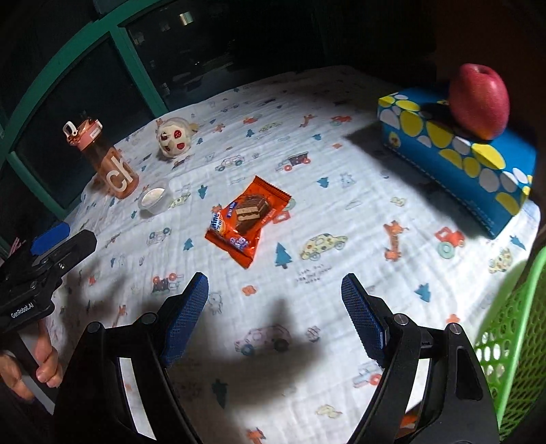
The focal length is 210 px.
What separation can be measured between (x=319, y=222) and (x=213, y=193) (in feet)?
0.57

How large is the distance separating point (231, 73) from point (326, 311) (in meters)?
0.67

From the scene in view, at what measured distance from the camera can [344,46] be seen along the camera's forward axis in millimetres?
516

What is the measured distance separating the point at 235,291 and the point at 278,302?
0.164ft

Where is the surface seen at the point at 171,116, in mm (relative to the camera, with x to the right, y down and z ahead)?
(-304, -306, 514)

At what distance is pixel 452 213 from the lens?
18.6 centimetres

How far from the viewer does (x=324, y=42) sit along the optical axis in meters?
0.52

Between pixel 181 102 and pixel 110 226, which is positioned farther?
pixel 181 102

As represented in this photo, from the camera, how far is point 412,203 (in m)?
0.21

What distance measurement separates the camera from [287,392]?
137mm

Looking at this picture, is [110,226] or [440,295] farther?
[110,226]

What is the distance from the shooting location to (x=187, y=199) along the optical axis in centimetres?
33.0

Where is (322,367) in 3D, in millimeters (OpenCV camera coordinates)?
(41, 126, 145)

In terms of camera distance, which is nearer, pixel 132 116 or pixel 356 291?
pixel 356 291

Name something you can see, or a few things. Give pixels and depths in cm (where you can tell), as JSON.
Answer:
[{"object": "small clear plastic cup", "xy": [155, 200]}, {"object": "orange snack wrapper", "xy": [246, 222], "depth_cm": 24.2}, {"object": "green mesh basket", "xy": [512, 342]}, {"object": "red apple", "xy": [478, 101]}, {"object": "blue tissue box", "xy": [457, 157]}]

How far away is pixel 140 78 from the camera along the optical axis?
0.40 meters

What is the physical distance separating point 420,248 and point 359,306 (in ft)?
0.47

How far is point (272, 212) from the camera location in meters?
0.24
